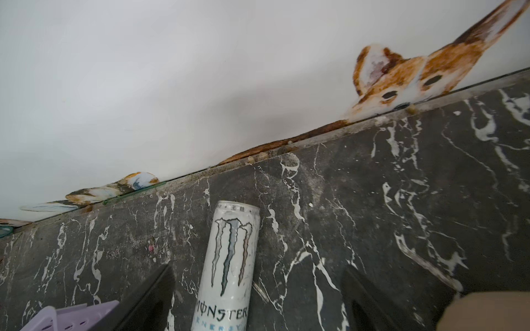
Right now, the tall silver-white can at pixel (223, 298) is 13.2 centimetres from the gripper tips.
